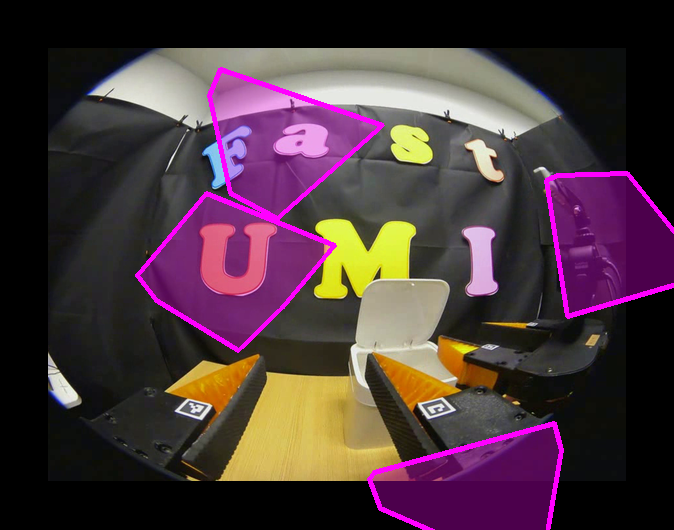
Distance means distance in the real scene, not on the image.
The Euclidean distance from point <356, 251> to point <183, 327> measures 0.751 metres.
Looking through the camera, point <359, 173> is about 0.714 metres away.
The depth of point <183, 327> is 0.640 metres.
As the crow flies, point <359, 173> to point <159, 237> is 0.885 metres.
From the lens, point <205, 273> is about 0.666 metres away.
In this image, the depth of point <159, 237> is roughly 0.657 metres.
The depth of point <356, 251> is 0.683 metres.
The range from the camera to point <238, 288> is 0.665 metres.
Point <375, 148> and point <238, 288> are 0.824 metres apart.
